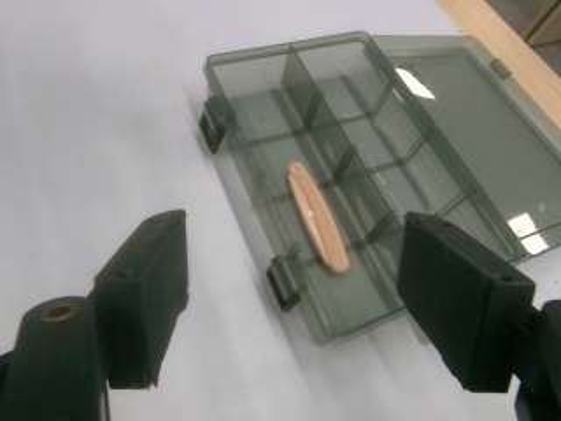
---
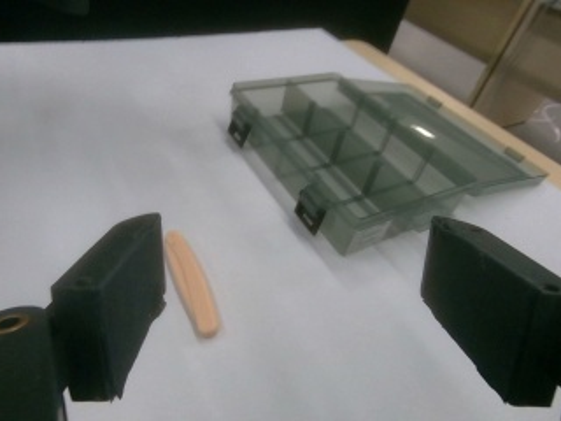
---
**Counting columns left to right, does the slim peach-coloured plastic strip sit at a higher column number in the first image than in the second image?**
yes

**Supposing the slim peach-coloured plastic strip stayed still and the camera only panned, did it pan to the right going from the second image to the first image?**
no

